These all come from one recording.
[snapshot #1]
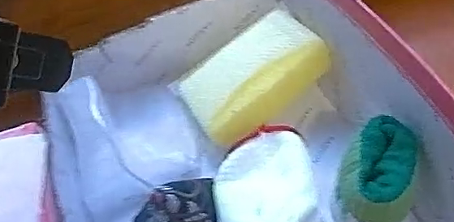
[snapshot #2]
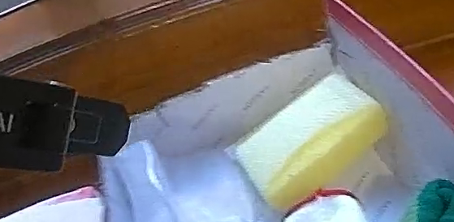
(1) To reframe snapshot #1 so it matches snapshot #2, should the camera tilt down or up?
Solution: Up.
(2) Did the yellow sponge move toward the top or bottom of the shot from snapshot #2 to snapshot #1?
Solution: Top.
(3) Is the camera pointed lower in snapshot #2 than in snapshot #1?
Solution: No.
